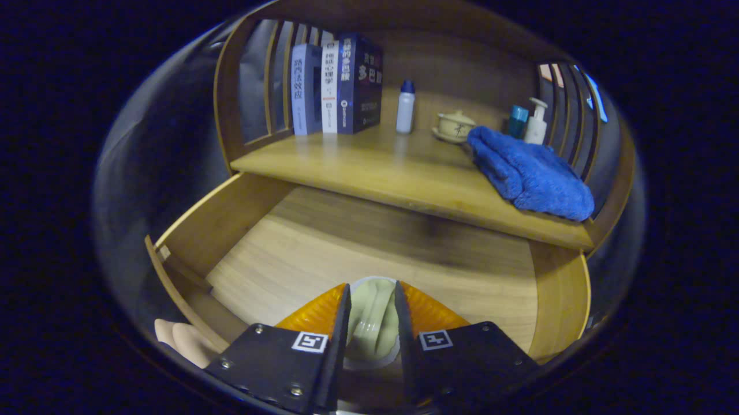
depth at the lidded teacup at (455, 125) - 30.5 cm
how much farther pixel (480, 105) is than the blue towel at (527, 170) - 19.0 cm
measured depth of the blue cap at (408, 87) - 28.9 cm
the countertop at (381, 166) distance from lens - 22.2 cm
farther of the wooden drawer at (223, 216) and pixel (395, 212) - Pixel (395, 212)
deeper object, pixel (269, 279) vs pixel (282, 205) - Pixel (282, 205)
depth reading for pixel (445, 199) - 17.2 cm
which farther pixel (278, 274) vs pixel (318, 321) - Pixel (278, 274)
